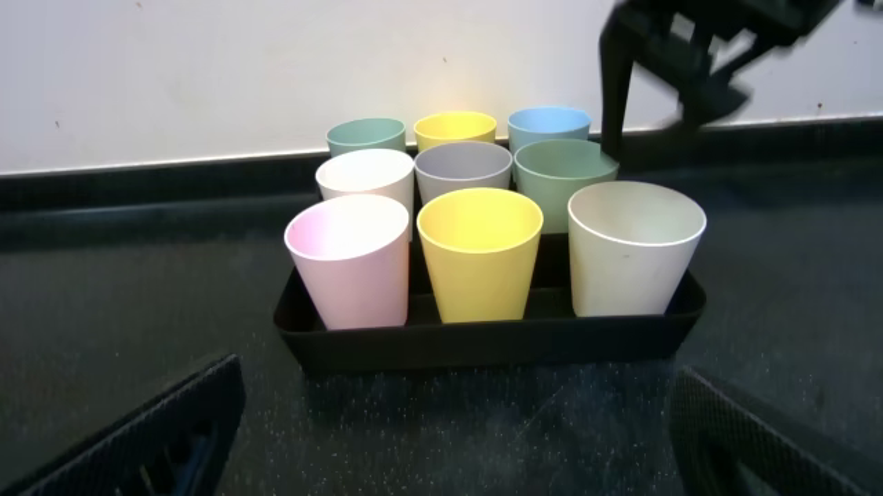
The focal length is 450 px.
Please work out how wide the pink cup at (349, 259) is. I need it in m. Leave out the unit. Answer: 0.065
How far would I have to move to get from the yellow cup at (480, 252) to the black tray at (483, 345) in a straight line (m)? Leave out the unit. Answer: 0.067
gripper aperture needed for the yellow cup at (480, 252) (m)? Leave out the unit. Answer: 0.064
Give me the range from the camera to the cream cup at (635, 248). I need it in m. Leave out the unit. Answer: 0.236
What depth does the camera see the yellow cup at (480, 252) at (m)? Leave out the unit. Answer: 0.236
